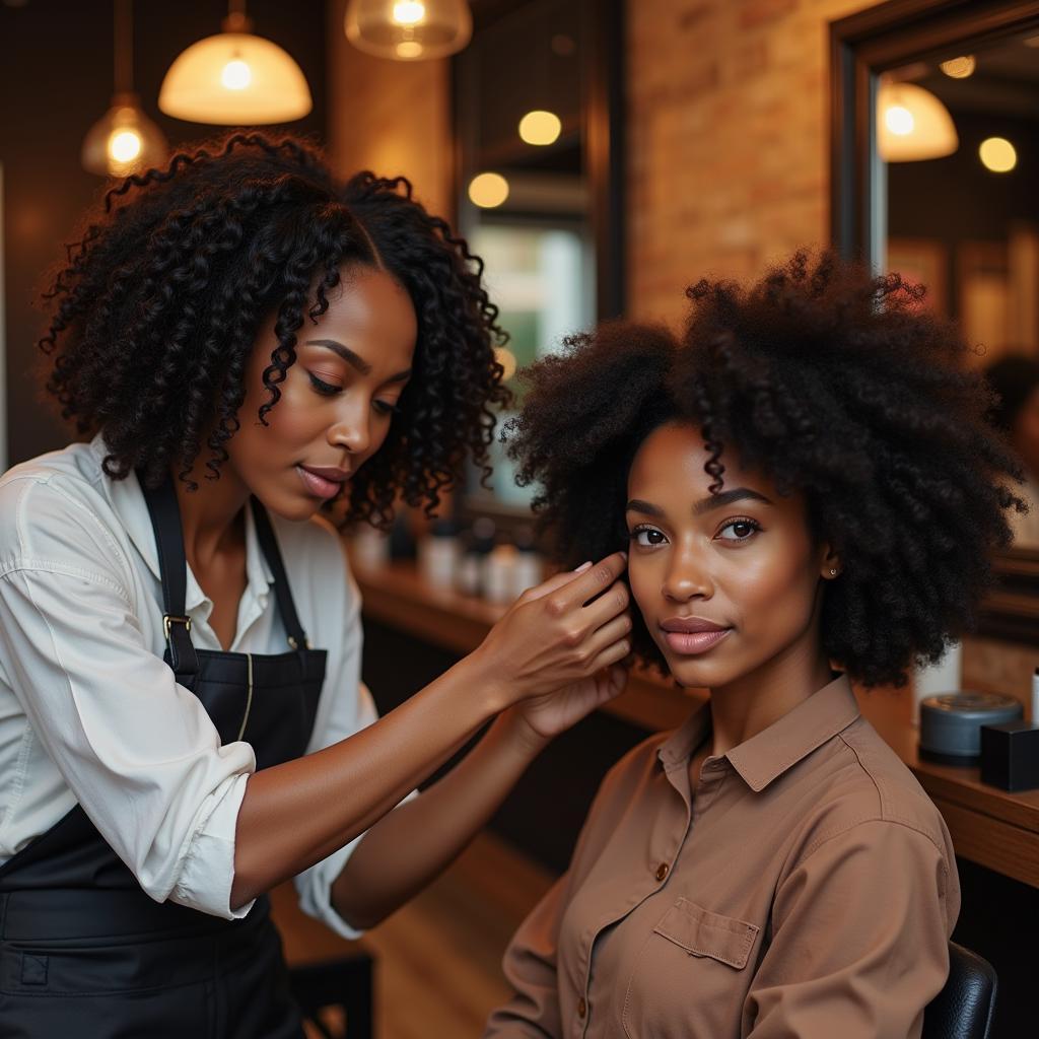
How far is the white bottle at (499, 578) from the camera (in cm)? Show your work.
Endpoints: (502, 545), (497, 605)
Physical size ≈ 14.5 cm
Size in pixels = √((502 - 497)² + (605 - 545)²) = 60 px
Focal length ≈ 1280 px
Depth = focal length · physical size / size in pixels = 1280 · 14.5 / 60 = 309.3 cm
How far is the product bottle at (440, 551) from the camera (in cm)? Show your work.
Endpoints: (445, 519), (437, 588)
Physical size ≈ 18.7 cm
Size in pixels = √((445 - 437)² + (588 - 519)²) = 69 px
Depth = focal length · physical size / size in pixels = 1280 · 18.7 / 69 = 346.9 cm
